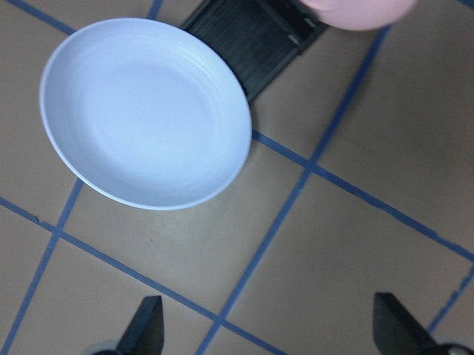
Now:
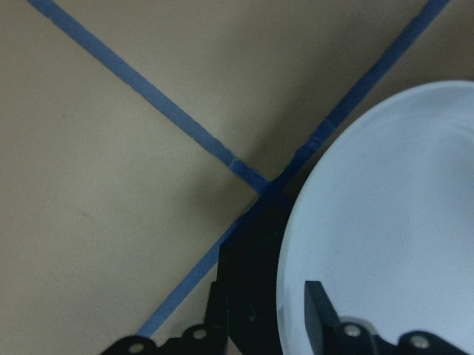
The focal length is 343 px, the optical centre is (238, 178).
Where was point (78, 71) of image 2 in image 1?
[26, 22]
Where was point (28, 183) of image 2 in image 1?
[13, 87]
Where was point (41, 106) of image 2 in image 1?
[13, 45]
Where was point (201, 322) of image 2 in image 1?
on the gripper
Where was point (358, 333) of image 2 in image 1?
on the gripper
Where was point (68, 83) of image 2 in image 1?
[23, 30]
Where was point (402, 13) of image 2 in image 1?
out of view
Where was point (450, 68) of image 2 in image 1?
out of view
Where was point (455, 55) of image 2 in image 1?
out of view
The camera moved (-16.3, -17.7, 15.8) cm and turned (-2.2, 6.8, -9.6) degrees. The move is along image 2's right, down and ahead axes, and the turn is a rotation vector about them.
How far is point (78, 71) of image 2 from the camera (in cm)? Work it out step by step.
Match in image 1: (26, 22)
Lens distortion: small
Corrected for the turn = (26, 22) rotated by (2.2, -6.8, 9.6) degrees = (-6, -49)
Shift in y = -49 - 71 = -120 px
Pixels from centre = -49 - 178 = -227 px
Depth = (focal length · move down - pixels from centre · move ahead) / shift = (343 · (-17.7) - (-227) · 15.8) / (-120) = (-6071.1 - (-3586.6)) / (-120) = -2484.5 / (-120) = 20.7 cm
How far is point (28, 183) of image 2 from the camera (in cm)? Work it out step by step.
Match in image 1: (13, 87)
Lens distortion: small
Corrected for the turn = (13, 87) rotated by (2.2, -6.8, 9.6) degrees = (-32, 20)
Shift in y = 20 - 183 = -163 px
Pixels from centre = 20 - 178 = -158 px
Depth = (focal length · move down - pixels from centre · move ahead) / shift = (343 · (-17.7) - (-158) · 15.8) / (-163) = (-6071.1 - (-2496.4)) / (-163) = -3574.7 / (-163) = 21.9 cm
